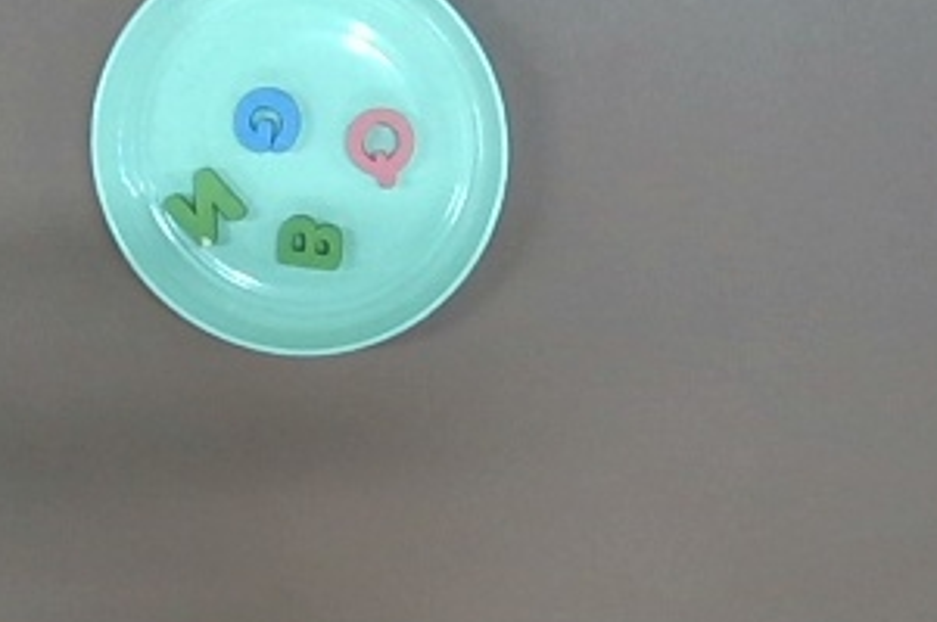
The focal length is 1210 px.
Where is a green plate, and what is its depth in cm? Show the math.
Pixel: (300, 116)
Edges: (91, 146), (505, 146)
Span in the image = 505 − 91 = 414 px
Real span ≈ 19.8 cm
Distance = focal length × real span ÷ span in the image = 1210 × 19.8 ÷ 414 = 57.9 cm
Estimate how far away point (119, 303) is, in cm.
61.6
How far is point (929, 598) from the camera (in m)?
0.641
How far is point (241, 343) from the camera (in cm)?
59.5
